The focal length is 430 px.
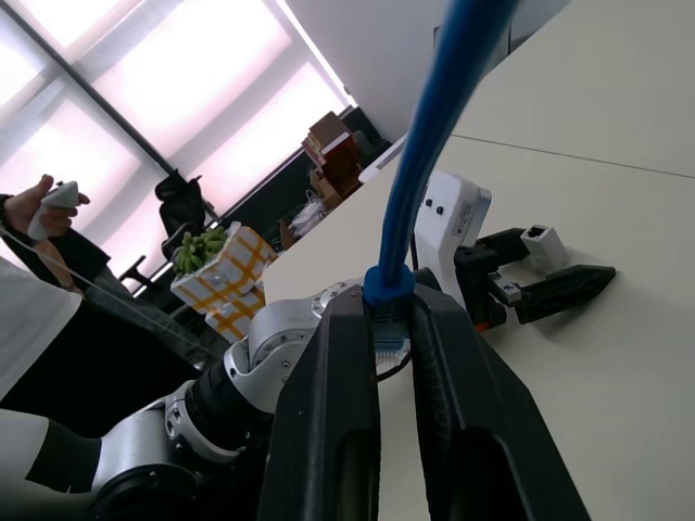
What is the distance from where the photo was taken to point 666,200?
0.310 meters

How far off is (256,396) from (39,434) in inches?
5.96

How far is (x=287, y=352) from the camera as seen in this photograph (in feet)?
0.894

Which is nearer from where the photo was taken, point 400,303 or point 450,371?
point 450,371

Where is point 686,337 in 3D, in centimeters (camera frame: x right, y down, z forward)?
(19.3, 4.3, 23.5)

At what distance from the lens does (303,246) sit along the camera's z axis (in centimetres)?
78.1

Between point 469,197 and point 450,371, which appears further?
point 469,197

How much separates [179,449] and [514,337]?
9.86 inches

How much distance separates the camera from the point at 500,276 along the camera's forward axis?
0.300 metres

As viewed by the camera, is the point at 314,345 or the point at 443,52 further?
the point at 314,345

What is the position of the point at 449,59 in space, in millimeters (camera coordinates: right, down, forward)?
(13, -25, 53)

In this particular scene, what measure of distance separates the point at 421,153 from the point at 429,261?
23.1cm

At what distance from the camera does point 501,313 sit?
305mm

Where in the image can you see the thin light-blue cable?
[434,130]

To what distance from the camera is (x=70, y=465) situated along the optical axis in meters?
0.282

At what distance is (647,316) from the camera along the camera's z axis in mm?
257

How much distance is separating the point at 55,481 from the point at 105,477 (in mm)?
29

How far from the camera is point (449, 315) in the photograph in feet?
0.254
